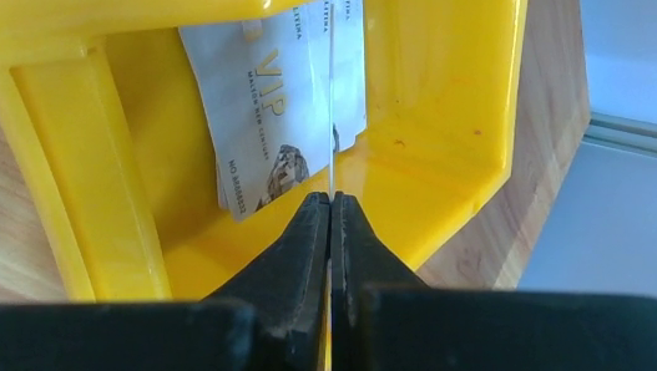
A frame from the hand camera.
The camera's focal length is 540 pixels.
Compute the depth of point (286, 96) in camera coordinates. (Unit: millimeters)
around 210 millimeters
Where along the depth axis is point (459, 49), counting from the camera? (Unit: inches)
around 8.8 inches
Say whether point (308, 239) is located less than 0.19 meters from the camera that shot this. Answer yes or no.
yes
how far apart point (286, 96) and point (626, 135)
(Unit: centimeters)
around 58.5 centimeters
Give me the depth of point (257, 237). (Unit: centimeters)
around 21.3 centimeters
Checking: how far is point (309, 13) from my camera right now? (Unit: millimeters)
around 207 millimeters
